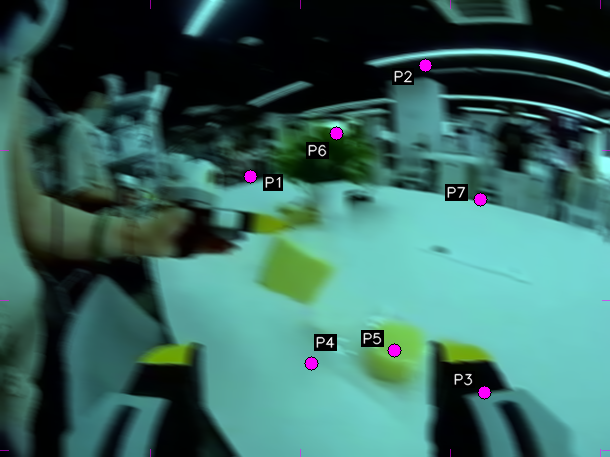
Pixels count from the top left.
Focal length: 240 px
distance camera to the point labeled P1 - 5.422 m.
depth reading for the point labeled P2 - 3.776 m.
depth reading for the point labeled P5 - 0.253 m.
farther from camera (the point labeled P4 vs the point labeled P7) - The point labeled P7.
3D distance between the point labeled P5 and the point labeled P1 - 5.517 m.
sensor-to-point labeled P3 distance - 0.051 m.
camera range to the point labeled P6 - 0.764 m.
